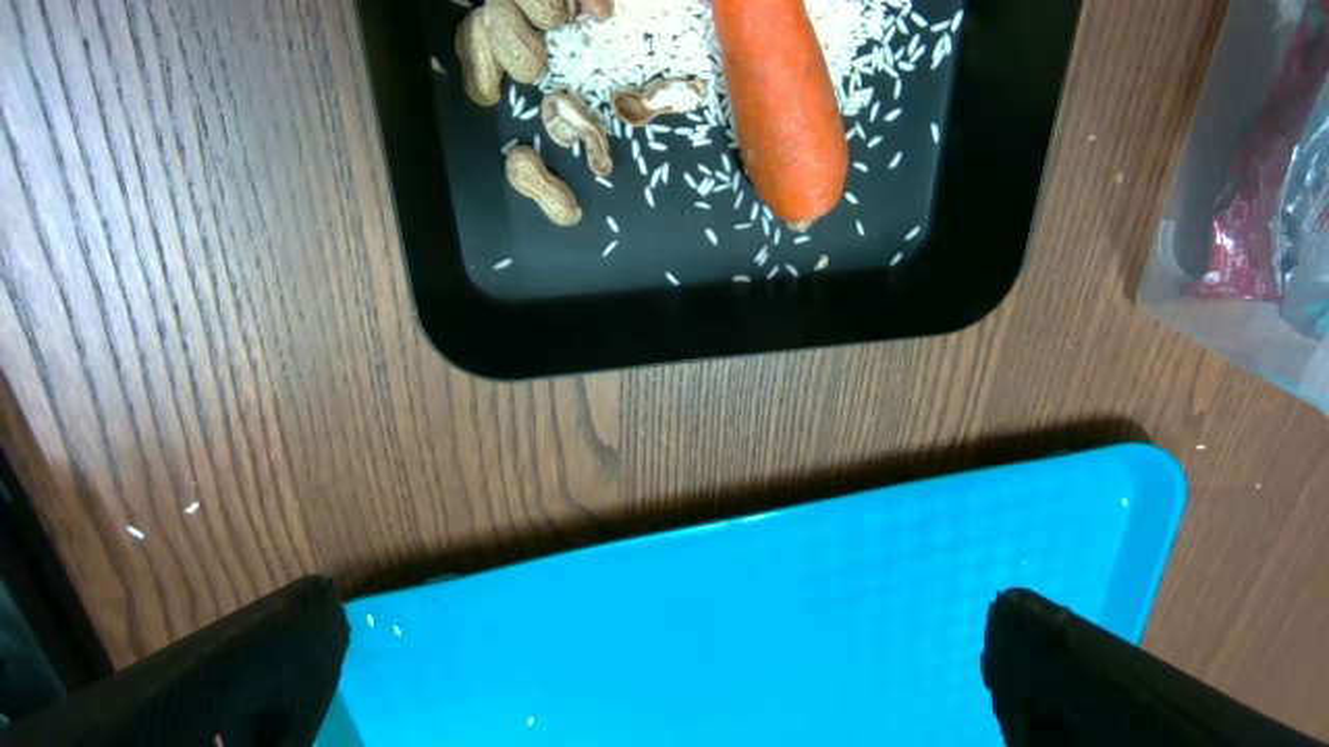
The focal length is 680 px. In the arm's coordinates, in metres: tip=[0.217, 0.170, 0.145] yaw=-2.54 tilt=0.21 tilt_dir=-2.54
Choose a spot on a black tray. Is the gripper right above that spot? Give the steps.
Black tray: at (584, 312)
Spot straight below the gripper: (571, 282)
Offset right in the image ≈ 0.003 m
Offset up in the image ≈ -0.009 m
Image right, in the arm's axes = (cos(yaw), sin(yaw)) = (cos(-2.54), sin(-2.54)) = (-0.824, -0.566)
Image up, in the arm's axes = (-sin(yaw), cos(yaw)) = (0.566, -0.824)
Move = offset right × image right + offset up × image up = 0.003 × (-0.824, -0.566) + (-0.009) × (0.566, -0.824) = (-0.008, 0.006) m
New position = tip + move = (0.217, 0.170) + (-0.008, 0.006) = (0.209, 0.176) m
Length of the move = √((-0.008)² + 0.006²) = 0.010 m
Lined up (within 0.02 m)? 0.010 < 0.02, so yes
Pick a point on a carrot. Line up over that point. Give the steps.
Carrot: at (781, 90)
Spot straight below the gripper: (571, 282)
Offset right in the image ≈ 0.058 m
Offset up in the image ≈ 0.062 m
Image right, in the arm's axes = (cos(yaw), sin(yaw)) = (cos(-2.54), sin(-2.54)) = (-0.824, -0.566)
Image up, in the arm's axes = (-sin(yaw), cos(yaw)) = (0.566, -0.824)
Move = offset right × image right + offset up × image up = 0.058 × (-0.824, -0.566) + 0.062 × (0.566, -0.824) = (-0.013, -0.084) m
New position = tip + move = (0.217, 0.170) + (-0.013, -0.084) = (0.204, 0.086) m
Length of the move = √((-0.013)² + (-0.084)²) = 0.085 m
Lined up before the move (within 0.02 m)? 0.085 ≥ 0.02, so no
